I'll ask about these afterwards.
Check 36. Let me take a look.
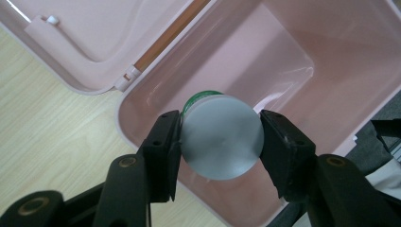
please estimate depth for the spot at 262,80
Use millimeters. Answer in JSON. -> {"value_mm": 283}
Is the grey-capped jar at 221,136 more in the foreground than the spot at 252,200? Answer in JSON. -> {"value": true}
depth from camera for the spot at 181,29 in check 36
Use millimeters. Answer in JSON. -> {"value_mm": 152}
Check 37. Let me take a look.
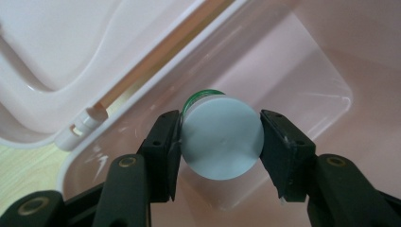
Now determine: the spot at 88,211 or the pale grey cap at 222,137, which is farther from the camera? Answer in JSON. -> {"value": "pale grey cap at 222,137"}
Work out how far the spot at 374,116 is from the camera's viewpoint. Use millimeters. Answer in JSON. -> {"value_mm": 193}
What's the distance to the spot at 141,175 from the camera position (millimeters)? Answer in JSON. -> {"value_mm": 62}
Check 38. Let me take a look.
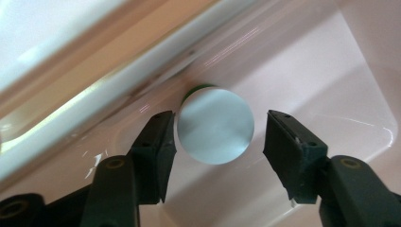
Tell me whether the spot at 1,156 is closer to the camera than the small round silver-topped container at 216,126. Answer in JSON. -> {"value": false}
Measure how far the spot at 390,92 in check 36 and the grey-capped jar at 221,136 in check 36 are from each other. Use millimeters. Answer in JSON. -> {"value_mm": 173}
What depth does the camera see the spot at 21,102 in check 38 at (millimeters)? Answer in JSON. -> {"value_mm": 146}
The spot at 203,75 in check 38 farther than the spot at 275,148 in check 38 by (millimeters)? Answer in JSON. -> {"value_mm": 61}
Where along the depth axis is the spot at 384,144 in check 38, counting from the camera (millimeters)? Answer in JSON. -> {"value_mm": 174}
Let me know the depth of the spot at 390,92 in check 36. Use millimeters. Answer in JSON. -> {"value_mm": 173}
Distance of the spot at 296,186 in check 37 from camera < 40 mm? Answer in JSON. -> {"value": false}
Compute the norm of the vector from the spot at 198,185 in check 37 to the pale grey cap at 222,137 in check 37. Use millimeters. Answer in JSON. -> {"value_mm": 153}
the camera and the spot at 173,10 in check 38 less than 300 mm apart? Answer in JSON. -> {"value": true}
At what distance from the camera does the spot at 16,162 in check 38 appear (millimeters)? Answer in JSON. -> {"value_mm": 145}
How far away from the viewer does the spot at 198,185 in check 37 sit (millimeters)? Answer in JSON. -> {"value_mm": 230}
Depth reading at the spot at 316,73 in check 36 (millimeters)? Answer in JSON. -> {"value_mm": 283}
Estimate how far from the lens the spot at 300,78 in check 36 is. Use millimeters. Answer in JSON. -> {"value_mm": 288}
